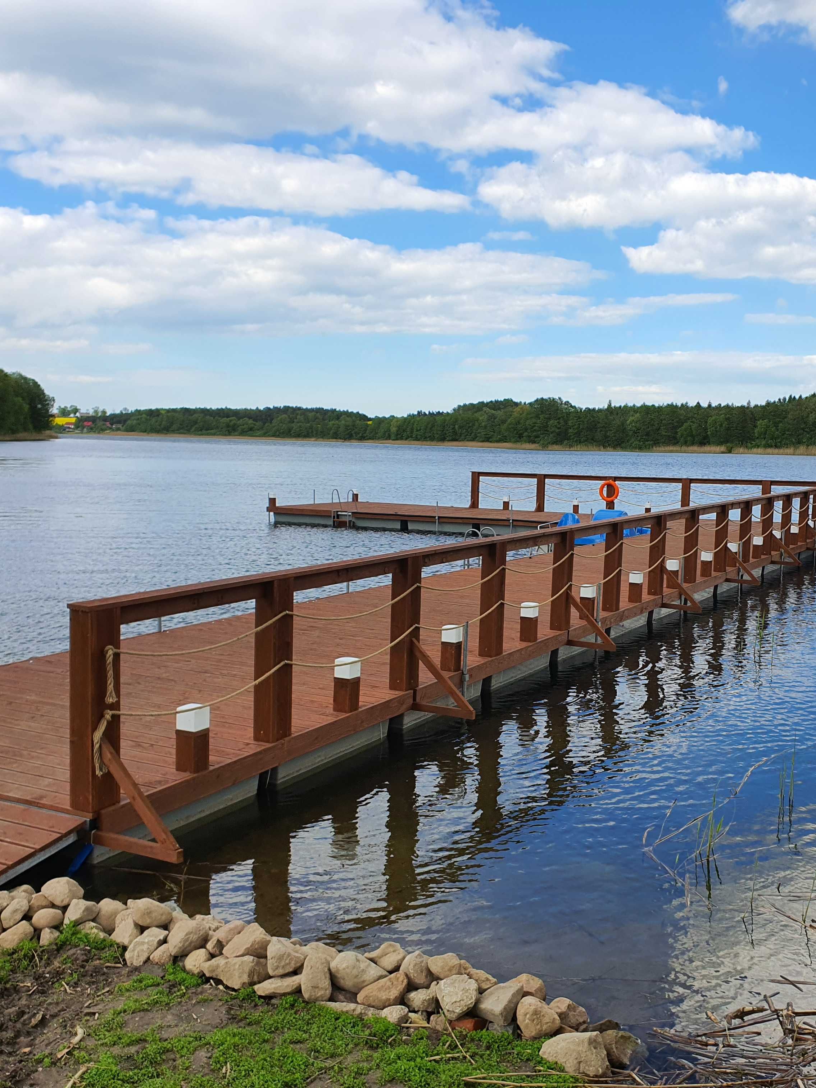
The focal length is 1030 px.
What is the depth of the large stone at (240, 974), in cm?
410.5
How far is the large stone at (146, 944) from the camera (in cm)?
427.3
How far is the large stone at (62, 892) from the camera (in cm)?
461.3
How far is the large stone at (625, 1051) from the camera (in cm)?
399.6
